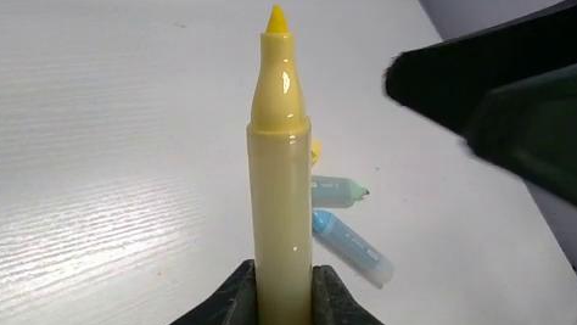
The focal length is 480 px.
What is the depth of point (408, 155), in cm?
53.5
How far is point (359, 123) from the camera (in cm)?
50.4
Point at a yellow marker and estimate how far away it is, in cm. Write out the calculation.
Location: (279, 140)
Endpoints: (250, 206), (310, 206)
Apparent size = 310 - 250 = 60 px
True size ≈ 1.4 cm
Depth = focal length × true size / apparent size = 480 × 1.4 / 60 = 11.2 cm
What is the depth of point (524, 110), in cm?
8.7
